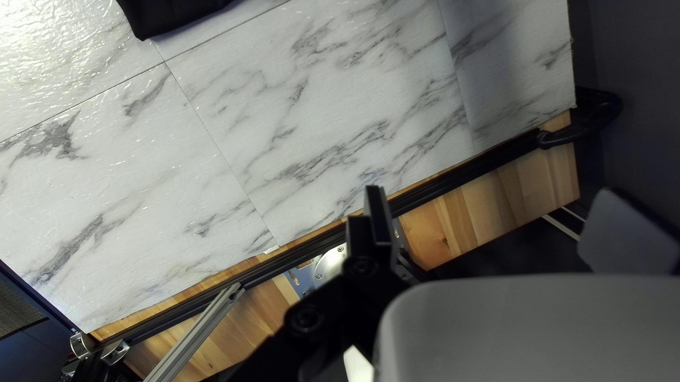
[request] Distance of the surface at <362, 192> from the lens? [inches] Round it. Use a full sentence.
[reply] Measured from the camera, the surface at <362, 192> is 20 inches away.
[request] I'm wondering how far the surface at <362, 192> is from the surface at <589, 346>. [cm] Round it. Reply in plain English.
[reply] Straight-line distance, the surface at <589, 346> to the surface at <362, 192>: 46 centimetres.
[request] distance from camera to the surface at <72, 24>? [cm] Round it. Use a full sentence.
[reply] From the lens, the surface at <72, 24> is about 37 centimetres away.
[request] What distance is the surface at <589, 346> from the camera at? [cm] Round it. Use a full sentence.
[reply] The distance from the camera to the surface at <589, 346> is 7 centimetres.
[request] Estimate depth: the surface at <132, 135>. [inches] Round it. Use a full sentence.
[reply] The range from the camera to the surface at <132, 135> is 17 inches.
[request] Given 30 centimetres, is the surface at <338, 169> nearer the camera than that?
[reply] No.
